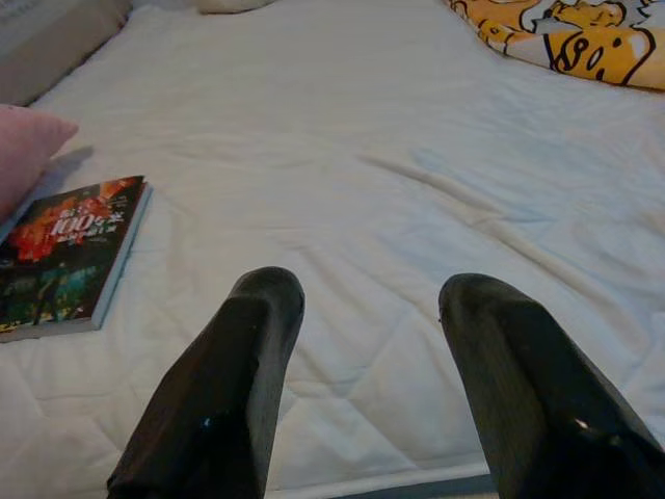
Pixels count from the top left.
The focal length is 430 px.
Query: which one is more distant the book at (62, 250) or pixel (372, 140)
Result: pixel (372, 140)
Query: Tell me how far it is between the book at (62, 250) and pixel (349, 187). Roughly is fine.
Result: 29cm
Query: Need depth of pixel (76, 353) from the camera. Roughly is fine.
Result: 34cm
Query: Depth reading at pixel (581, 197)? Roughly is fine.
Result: 38cm
